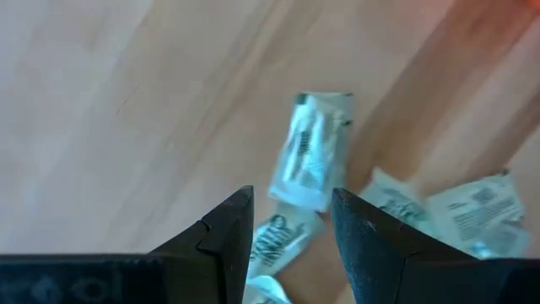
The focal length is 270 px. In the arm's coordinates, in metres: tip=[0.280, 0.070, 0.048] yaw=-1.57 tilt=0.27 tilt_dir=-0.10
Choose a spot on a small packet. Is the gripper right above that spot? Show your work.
Small packet: at (310, 169)
Where the gripper would land: (287, 181)
Gap right in the image ≈ 0.012 m
Gap up in the image ≈ 0.007 m
Image right, in the arm's axes = (cos(yaw), sin(yaw)) = (cos(-1.57), sin(-1.57)) = (0.001, -1.000)
Image up, in the arm's axes = (-sin(yaw), cos(yaw)) = (1.000, 0.001)
Move = gap right × image right + gap up × image up = 0.012 × (0.001, -1.000) + 0.007 × (1.000, 0.001) = (0.007, -0.012) m
Target = tip + move = (0.280, 0.070) + (0.007, -0.012) = (0.287, 0.058) m
Length of the move = √(0.007² + (-0.012)²) = 0.014 m
Lined up (within 0.02 m)? 0.014 < 0.02, so yes
